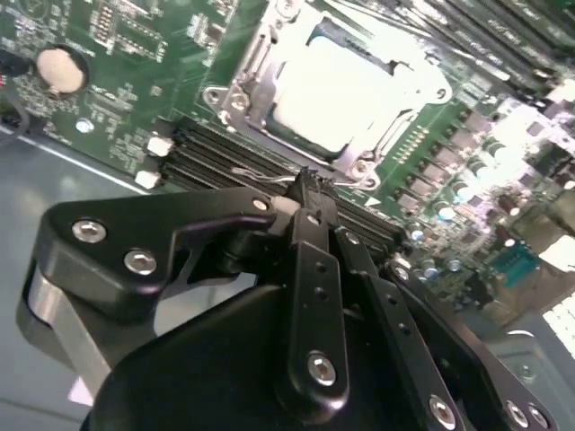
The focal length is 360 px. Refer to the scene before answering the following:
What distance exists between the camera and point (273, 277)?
0.10 metres

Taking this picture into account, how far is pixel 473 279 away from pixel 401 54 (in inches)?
5.97

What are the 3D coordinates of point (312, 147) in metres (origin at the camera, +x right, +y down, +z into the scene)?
(0.013, -0.034, 0.181)

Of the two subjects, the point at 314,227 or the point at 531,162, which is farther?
the point at 531,162

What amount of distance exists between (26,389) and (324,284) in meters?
0.28

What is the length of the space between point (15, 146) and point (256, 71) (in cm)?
12.4

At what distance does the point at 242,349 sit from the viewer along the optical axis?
6.7 centimetres

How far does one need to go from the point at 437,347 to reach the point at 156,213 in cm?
8.3

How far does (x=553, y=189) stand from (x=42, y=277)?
9.23 inches

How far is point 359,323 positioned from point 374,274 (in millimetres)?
22

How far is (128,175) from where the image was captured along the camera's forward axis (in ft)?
0.64

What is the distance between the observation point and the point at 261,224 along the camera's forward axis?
0.11 meters

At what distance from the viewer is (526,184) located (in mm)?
193

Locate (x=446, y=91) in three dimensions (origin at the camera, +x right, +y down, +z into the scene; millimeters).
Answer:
(76, -58, 168)

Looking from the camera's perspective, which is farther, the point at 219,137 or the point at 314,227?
the point at 219,137

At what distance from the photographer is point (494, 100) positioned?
0.559 ft

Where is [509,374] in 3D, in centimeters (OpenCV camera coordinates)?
(5.7, 4.1, 8.9)

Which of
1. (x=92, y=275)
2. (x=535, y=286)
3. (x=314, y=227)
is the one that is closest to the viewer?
(x=92, y=275)

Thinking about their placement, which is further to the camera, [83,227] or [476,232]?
[476,232]

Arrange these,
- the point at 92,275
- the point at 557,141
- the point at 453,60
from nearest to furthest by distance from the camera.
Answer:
the point at 92,275, the point at 453,60, the point at 557,141

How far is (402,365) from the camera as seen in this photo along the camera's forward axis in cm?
7.2

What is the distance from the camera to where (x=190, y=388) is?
2.20 inches

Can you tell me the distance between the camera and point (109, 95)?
17.3 cm
